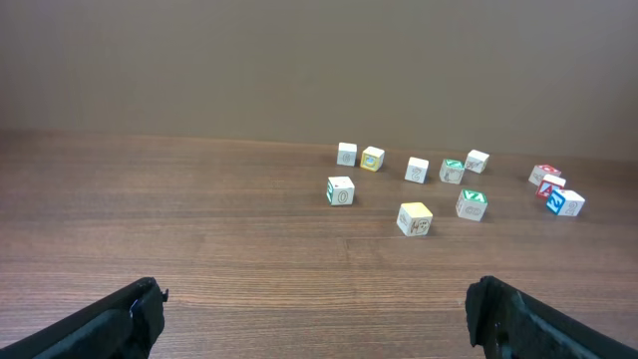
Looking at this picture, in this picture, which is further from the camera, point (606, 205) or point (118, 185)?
point (606, 205)

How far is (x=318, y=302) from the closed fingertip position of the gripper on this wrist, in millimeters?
224

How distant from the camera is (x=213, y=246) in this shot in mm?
355

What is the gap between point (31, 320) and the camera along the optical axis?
0.857ft

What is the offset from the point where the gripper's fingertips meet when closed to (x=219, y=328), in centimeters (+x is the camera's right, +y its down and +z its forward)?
(-8.4, 9.1, 17.6)

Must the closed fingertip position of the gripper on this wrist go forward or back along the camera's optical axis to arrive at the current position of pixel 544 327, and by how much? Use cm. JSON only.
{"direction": "back", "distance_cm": 2.8}

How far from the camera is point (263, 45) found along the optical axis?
1.768 feet

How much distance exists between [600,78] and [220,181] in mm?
720

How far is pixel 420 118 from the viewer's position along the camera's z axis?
2.044 ft

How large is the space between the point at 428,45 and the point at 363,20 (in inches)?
4.83

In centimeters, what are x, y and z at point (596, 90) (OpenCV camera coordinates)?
(53.5, -17.5, 62.0)

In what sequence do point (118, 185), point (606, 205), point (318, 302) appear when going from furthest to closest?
point (606, 205) > point (118, 185) > point (318, 302)

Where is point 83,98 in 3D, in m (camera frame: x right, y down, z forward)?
(-0.414, -0.144, 0.559)

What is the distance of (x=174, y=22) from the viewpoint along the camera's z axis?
0.51m

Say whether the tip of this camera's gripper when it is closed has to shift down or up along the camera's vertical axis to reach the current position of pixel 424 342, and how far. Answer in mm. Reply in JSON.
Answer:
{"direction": "down", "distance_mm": 106}

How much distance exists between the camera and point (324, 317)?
11.45 inches

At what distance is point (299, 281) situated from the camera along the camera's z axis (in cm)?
32.4

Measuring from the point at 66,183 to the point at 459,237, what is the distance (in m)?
0.53

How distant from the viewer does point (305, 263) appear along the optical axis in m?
0.35

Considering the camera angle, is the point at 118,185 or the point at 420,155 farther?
the point at 420,155

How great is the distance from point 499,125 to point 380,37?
1.000ft

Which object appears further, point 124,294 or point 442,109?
point 442,109

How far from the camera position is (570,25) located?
1.830ft

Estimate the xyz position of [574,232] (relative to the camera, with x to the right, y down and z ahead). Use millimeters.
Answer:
(354, 73, 445)

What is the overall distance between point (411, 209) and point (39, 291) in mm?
387

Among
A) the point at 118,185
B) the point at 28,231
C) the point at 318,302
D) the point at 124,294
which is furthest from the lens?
the point at 118,185

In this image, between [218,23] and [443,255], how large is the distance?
0.48 m
